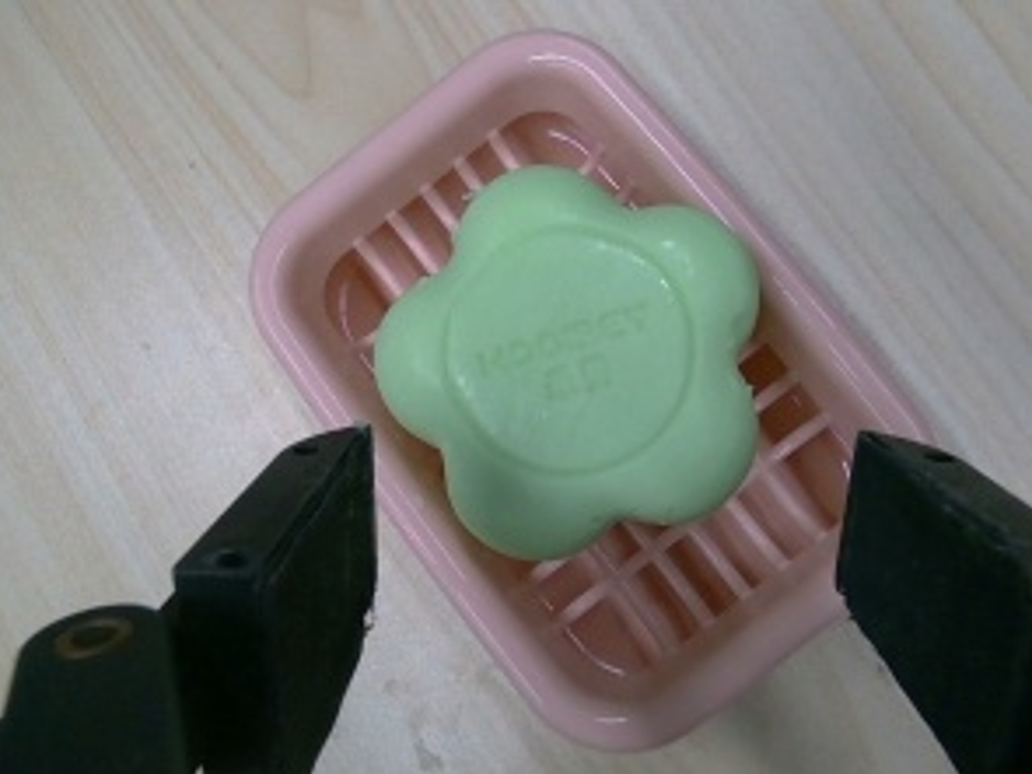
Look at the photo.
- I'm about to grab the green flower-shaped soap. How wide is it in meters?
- 0.058 m.
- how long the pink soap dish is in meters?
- 0.120 m.
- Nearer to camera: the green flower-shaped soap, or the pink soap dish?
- The green flower-shaped soap.
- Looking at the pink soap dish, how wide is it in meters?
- 0.084 m.
